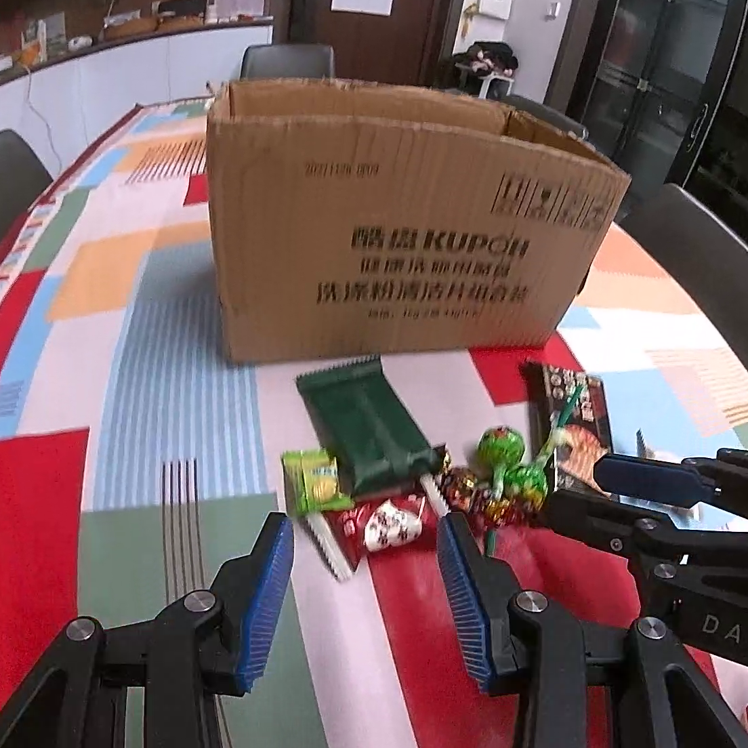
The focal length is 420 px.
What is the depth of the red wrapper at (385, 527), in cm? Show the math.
Actual size ≈ 4.6 cm
Opposite edges: (337, 541), (434, 514)
Size in pixels = √((434 − 337)² + (541 − 514)²) = 101 px
Distance = focal length × actual size / size in pixels = 420 × 4.6 / 101 = 19.1 cm
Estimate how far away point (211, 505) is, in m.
0.19
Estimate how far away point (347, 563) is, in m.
0.18
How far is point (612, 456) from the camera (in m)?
0.16
